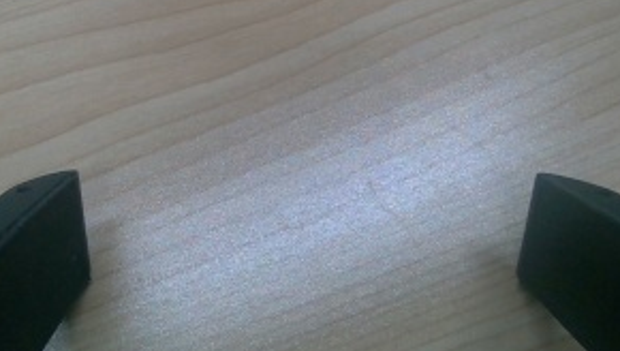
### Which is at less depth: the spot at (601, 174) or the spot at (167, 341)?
The spot at (167, 341) is in front.

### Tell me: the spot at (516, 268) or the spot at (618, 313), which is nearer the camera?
The spot at (618, 313) sits closer.

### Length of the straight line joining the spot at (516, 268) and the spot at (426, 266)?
roughly 1.9 centimetres

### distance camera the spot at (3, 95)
11.1 centimetres from the camera.

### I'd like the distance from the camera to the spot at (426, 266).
I'd say 10.3 centimetres.

